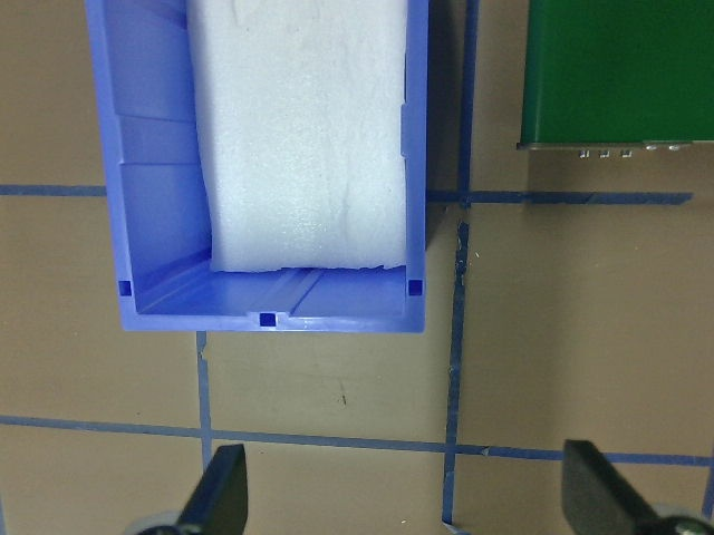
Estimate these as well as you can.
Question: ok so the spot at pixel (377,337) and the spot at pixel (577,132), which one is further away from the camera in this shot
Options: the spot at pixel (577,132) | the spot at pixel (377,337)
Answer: the spot at pixel (377,337)

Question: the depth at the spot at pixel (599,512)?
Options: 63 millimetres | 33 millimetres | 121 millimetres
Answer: 121 millimetres

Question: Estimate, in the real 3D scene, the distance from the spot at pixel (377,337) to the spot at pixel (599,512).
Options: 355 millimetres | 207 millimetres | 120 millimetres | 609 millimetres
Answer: 355 millimetres

